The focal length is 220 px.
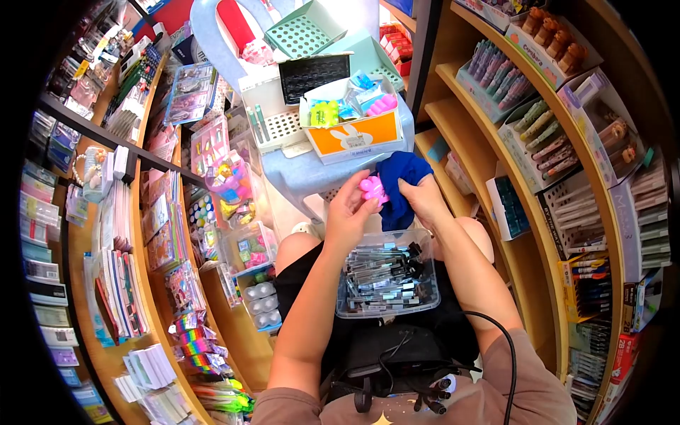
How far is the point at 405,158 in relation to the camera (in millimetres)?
332

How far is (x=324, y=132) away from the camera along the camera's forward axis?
34.7cm

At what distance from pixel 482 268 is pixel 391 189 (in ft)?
0.609

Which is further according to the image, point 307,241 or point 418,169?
point 307,241

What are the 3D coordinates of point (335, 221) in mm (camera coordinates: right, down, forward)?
(-25, 13, 324)

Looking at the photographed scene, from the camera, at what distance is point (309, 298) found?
12.05 inches

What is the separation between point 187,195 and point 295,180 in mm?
813

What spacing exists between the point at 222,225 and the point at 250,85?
0.630 metres

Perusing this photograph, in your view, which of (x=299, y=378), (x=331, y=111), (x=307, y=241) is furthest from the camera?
(x=307, y=241)

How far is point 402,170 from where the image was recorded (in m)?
0.329

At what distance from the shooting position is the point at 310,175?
455 millimetres

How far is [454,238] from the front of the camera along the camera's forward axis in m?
0.297

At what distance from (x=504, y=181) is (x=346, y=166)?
430 millimetres

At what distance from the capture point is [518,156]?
34.7cm

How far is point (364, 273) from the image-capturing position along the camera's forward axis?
0.436 metres

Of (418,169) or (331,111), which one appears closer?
(418,169)

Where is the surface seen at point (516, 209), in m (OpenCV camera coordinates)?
(0.463, -0.010, 0.493)

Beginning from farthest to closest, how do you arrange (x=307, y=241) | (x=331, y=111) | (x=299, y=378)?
(x=307, y=241) > (x=331, y=111) > (x=299, y=378)

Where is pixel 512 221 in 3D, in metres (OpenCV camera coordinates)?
(0.431, 0.023, 0.476)

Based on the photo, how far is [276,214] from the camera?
3.071 ft

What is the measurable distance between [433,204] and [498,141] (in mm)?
259

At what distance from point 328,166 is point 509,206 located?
1.581 feet
